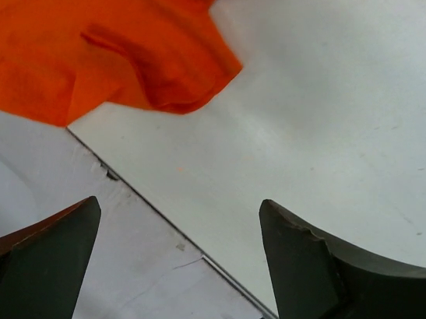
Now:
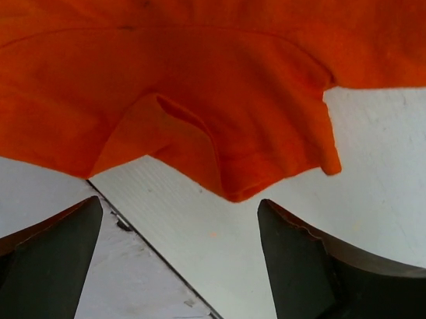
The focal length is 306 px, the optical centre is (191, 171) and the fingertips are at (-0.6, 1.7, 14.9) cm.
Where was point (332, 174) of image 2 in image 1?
[240, 78]
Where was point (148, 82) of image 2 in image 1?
[81, 30]
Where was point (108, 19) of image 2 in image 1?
out of view
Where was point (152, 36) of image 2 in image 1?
out of view
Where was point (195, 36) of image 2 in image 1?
out of view
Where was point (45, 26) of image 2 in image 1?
[8, 4]
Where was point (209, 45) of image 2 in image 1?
out of view
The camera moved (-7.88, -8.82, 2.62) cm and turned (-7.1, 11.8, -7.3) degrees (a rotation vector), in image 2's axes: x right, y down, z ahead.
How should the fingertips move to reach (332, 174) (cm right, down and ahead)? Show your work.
Match in image 1: (240, 78)
Lens distortion: small
With the camera's turn undone = (240, 78) rotated by (7.1, -11.8, 7.3) degrees = (192, 40)
Shift in x = 192 − 332 = -140 px
Pixels from centre = 192 − 191 = 1 px
Depth = (focal length × move right − pixels from centre × move ahead) / shift = (306 × (-7.88) − 1 × 2.62) / (-140) = (-2411.28 − 2.62) / (-140) = -2413.9 / (-140) = 17.2 cm
Right of the camera = (x − centre x) × depth / focal length = (332 − 191) × 17.2 / 306 = 7.9 cm
Down from the camera = (y − centre y) × depth / focal length = (174 − 171) × 17.2 / 306 = 0.2 cm
Offset = (right, down, depth) − fingertips = (7.9, 0.2, 17.2) − (-0.6, 1.7, 14.9) = (8.5, -1.5, 2.3) cm
Between the fingers? no
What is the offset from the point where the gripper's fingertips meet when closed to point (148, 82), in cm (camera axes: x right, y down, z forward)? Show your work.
Match in image 1: (81, 30)
Lens distortion: small
With the camera's turn undone = (81, 30) rotated by (7.1, -11.8, 7.3) degrees = (17, -57)
Shift in y = -57 − 82 = -139 px
Pixels from centre = -57 − 171 = -228 px
Depth = (focal length × move down − pixels from centre × move ahead) / shift = (306 × (-8.82) − (-228) × 2.62) / (-139) = (-2698.92 − (-597.36)) / (-139) = -2101.56 / (-139) = 15.1 cm
Right of the camera = (x − centre x) × depth / focal length = (148 − 191) × 15.1 / 306 = -2.1 cm
Down from the camera = (y − centre y) × depth / focal length = (82 − 171) × 15.1 / 306 = -4.4 cm
Offset = (right, down, depth) − fingertips = (-2.1, -4.4, 15.1) − (-0.6, 1.7, 14.9) = (-1.5, -6.1, 0.2) cm
Between the fingers? no
